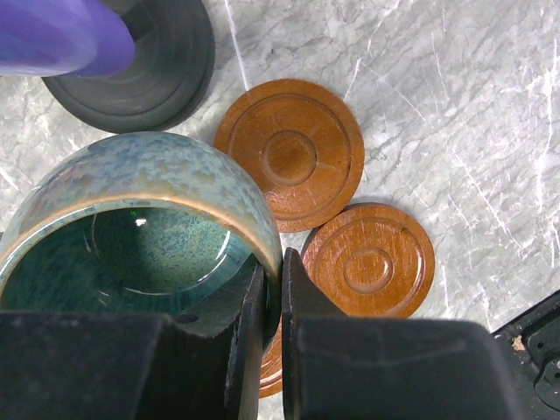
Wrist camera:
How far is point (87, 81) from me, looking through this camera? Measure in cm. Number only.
22.0
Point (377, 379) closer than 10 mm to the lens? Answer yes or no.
no
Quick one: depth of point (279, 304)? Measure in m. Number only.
0.082
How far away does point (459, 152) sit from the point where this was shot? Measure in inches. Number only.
10.6
